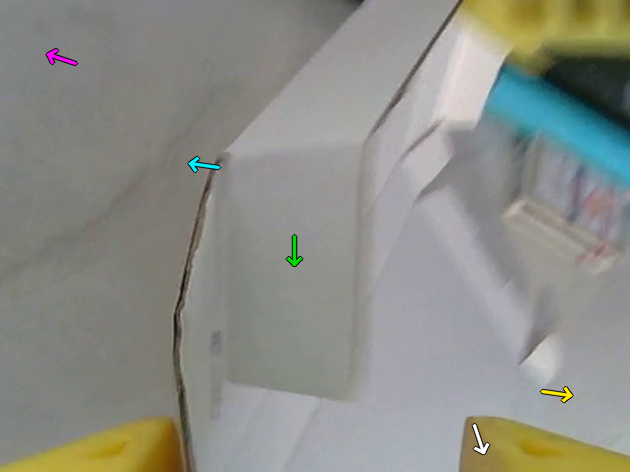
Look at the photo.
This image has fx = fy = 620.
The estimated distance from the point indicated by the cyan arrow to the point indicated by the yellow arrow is 27.4 cm.
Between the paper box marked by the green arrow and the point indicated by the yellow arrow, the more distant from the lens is the point indicated by the yellow arrow.
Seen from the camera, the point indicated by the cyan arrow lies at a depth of 32.7 cm.
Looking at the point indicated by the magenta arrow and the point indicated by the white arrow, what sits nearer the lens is the point indicated by the white arrow.
